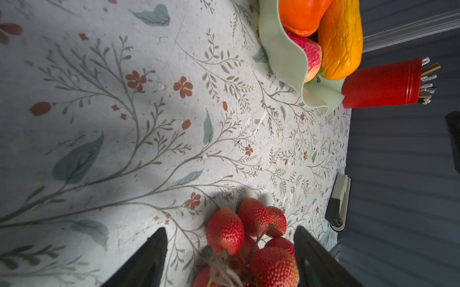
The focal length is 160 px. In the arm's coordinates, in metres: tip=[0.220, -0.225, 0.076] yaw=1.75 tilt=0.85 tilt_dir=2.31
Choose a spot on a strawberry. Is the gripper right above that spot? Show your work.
Strawberry: at (224, 227)
Where the gripper would land: (176, 203)
Error right in the image ~ 0.030 m
Error up in the image ~ -0.021 m
Image right, in the arm's axes = (cos(yaw), sin(yaw)) = (cos(1.75), sin(1.75)) = (-0.178, 0.984)
Image up, in the arm's axes = (-sin(yaw), cos(yaw)) = (-0.984, -0.178)
Move = error right * image right + error up * image up = 0.030 * (-0.178, 0.984) + (-0.021) * (-0.984, -0.178) = (0.015, 0.033) m
Goal = tip + move = (0.220, -0.225) + (0.015, 0.033) = (0.235, -0.192) m
Distance to move = sqrt(0.015**2 + 0.033**2) = 0.036 m
Lined up (within 0.02 m)? 0.036 >= 0.02, so no
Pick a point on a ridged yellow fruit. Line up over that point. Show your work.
Ridged yellow fruit: at (341, 28)
Where the gripper would land: (176, 203)
Error right in the image ~ 0.161 m
Error up in the image ~ 0.168 m
Image right, in the arm's axes = (cos(yaw), sin(yaw)) = (cos(1.75), sin(1.75)) = (-0.178, 0.984)
Image up, in the arm's axes = (-sin(yaw), cos(yaw)) = (-0.984, -0.178)
Move = error right * image right + error up * image up = 0.161 * (-0.178, 0.984) + 0.168 * (-0.984, -0.178) = (-0.194, 0.129) m
Goal = tip + move = (0.220, -0.225) + (-0.194, 0.129) = (0.026, -0.096) m
Distance to move = sqrt((-0.194)**2 + 0.129**2) = 0.233 m
Lined up already (within 0.02 m)? 0.233 >= 0.02, so no
